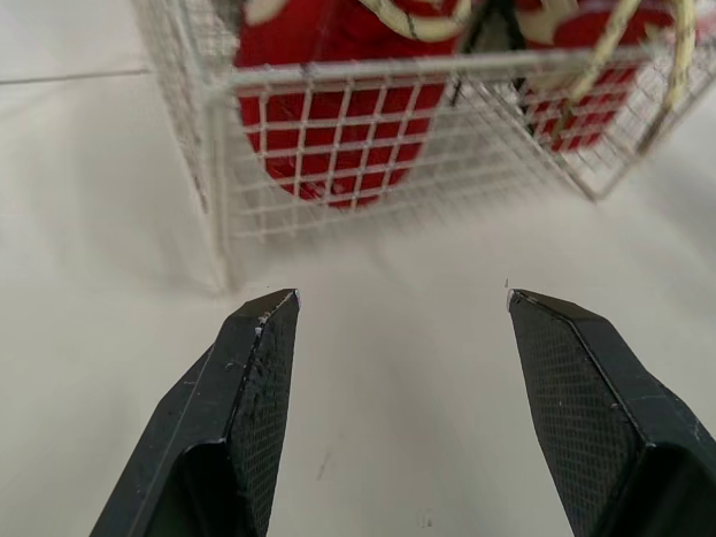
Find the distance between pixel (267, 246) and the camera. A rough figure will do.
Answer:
0.20m.
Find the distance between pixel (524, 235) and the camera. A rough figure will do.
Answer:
0.24m.
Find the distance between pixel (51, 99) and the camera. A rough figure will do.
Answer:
0.23m.
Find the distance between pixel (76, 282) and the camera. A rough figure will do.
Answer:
0.18m.
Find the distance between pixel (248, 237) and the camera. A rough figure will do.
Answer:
0.21m.
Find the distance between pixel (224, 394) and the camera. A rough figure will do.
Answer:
0.06m.
